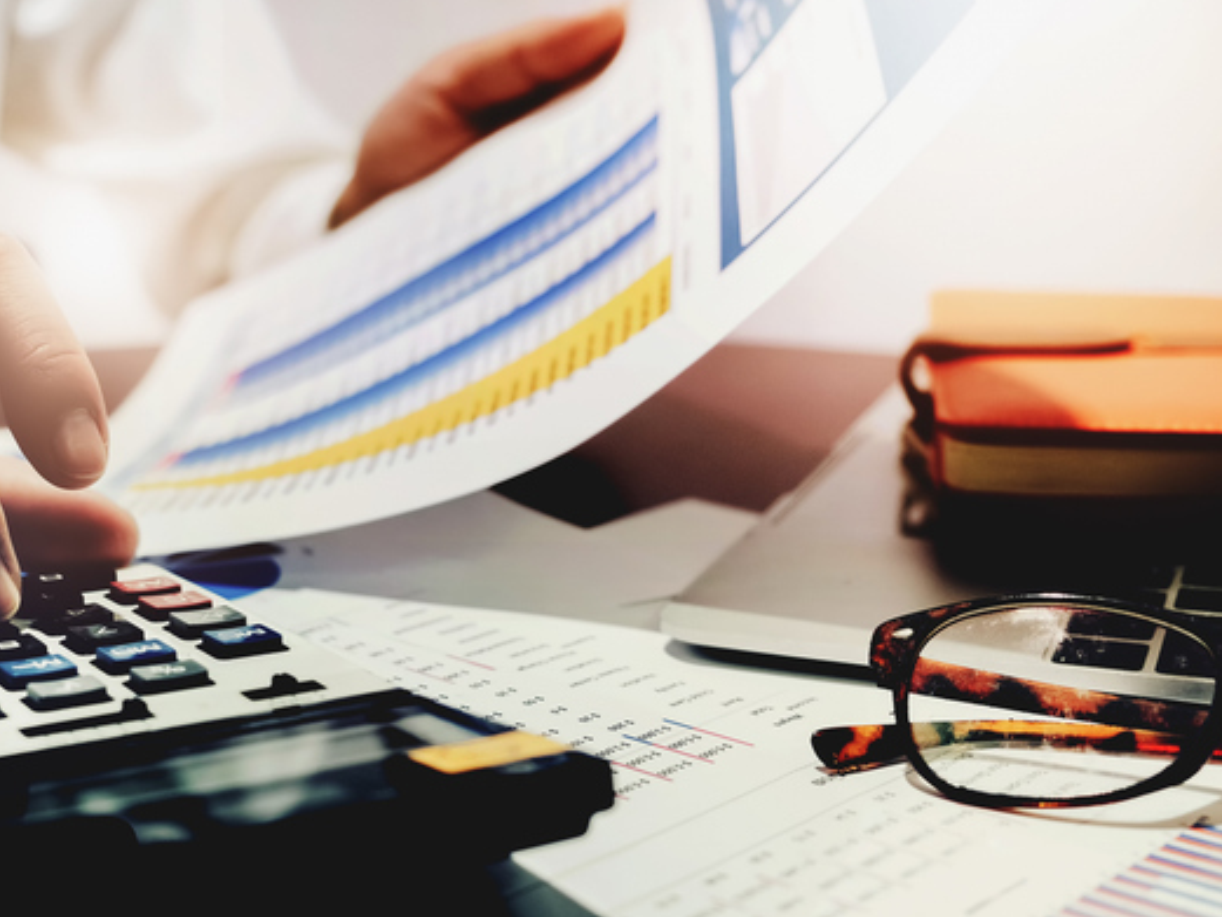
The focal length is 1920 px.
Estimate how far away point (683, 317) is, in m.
0.450
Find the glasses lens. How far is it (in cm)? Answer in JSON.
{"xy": [1056, 702], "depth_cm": 36.4}
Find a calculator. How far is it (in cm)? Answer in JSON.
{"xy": [99, 763], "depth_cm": 30.3}
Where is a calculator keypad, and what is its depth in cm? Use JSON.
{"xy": [8, 662], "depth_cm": 33.6}
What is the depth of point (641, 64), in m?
0.518
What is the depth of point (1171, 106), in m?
0.471
